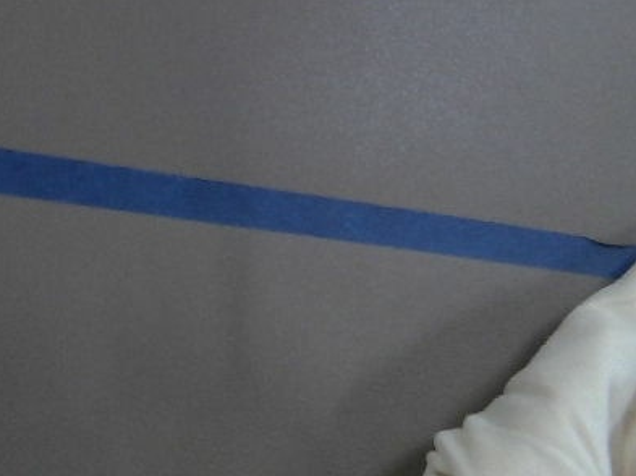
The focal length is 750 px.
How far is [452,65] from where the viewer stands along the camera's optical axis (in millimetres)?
195

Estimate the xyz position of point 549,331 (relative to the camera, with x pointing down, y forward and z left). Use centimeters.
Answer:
(2.3, 18.9, -5.7)

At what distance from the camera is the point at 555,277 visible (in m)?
0.193

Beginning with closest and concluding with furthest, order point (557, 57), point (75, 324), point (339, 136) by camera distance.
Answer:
point (75, 324)
point (339, 136)
point (557, 57)

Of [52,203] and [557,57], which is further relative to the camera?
[557,57]

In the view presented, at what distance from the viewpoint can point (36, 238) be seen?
0.515 ft

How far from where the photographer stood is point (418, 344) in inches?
7.00

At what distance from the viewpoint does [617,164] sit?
0.205 meters

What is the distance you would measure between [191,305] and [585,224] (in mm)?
104

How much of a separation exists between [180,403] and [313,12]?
9.8cm

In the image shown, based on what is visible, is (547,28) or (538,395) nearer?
(538,395)

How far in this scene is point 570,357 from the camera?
0.174 meters

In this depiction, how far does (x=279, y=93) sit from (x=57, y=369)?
3.18 inches

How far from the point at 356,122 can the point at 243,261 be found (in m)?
0.044

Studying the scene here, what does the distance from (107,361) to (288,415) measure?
0.137ft

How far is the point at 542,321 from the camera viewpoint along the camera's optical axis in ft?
0.619

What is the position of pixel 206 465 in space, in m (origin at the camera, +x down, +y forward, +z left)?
(0.049, 0.159, 0.024)

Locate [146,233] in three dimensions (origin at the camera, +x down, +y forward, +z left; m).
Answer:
(-0.001, 0.164, 0.038)

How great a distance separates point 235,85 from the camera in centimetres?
17.7

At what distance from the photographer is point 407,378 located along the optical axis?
17.5 centimetres

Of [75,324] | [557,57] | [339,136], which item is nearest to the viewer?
[75,324]

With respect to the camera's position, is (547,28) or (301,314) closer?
(301,314)
